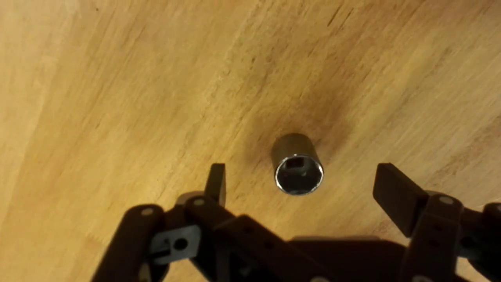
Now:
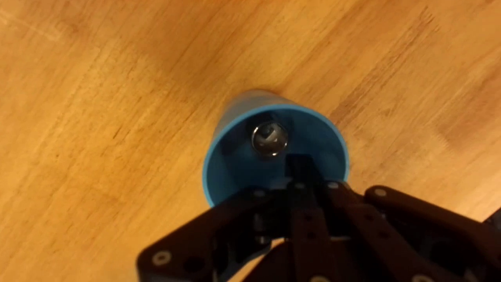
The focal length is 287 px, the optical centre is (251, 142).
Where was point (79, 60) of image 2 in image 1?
out of view
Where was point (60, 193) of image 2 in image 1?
[250, 118]
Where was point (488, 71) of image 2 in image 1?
out of view
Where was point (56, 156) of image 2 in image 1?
[251, 62]
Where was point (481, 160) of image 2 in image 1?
out of view
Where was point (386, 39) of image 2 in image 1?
out of view
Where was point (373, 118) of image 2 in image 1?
out of view
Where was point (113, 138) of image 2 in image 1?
[329, 27]
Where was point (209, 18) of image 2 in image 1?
out of view
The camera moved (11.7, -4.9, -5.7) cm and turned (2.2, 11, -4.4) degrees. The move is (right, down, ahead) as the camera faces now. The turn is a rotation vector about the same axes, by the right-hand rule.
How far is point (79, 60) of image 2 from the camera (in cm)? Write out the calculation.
Match in image 1: out of view, so can't triangulate
Depth by eye ≈ 19.0 cm
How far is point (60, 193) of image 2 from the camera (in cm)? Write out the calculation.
Match in image 1: (250, 118)
Lens distortion: small
With the camera's turn undone = (250, 118) rotated by (-2.2, -11, 4.4) degrees = (196, 127)
Parallax in x = 196 - 60 = 136 px
Pixels from centre = 196 - 251 = -55 px
Depth = (focal length · move right - pixels from centre · move ahead) / parallax = (287 · 11.7 - (-55) · (-5.7)) / 136 = (3357.9 - 313.5) / 136 = 3044.4 / 136 = 22.4 cm
